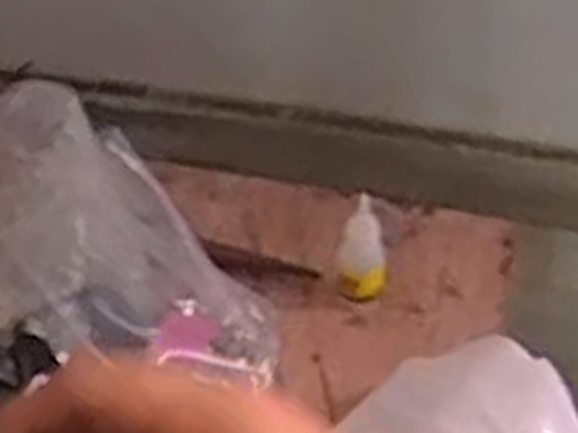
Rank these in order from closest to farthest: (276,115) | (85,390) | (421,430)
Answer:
(85,390)
(421,430)
(276,115)

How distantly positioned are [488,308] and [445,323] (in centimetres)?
3.6

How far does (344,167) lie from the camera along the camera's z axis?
1.874 metres

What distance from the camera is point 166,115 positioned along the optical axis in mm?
1841

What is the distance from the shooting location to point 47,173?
625mm

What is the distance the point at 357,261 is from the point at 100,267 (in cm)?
17.2

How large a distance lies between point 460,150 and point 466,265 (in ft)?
3.276

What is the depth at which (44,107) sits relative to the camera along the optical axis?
0.648m

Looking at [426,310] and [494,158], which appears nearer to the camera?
[426,310]

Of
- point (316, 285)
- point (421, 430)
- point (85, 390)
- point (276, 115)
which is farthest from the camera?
point (276, 115)

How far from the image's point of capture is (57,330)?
642 mm

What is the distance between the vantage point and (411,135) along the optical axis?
1791 millimetres

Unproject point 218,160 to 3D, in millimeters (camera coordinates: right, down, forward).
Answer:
(-108, -86, 1902)

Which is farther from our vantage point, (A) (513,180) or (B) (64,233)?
(A) (513,180)

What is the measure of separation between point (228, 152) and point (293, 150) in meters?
0.104

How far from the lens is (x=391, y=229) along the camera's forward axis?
83.9 cm

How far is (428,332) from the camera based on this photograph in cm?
75.5

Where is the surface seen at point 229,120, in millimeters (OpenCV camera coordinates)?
(-86, -138, 1802)

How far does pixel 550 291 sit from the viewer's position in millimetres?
1724

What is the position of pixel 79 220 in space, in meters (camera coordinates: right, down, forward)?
(-0.107, 0.002, 0.634)

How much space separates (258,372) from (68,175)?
0.139 m

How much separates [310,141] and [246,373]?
1.181m

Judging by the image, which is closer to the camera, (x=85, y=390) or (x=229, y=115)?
(x=85, y=390)
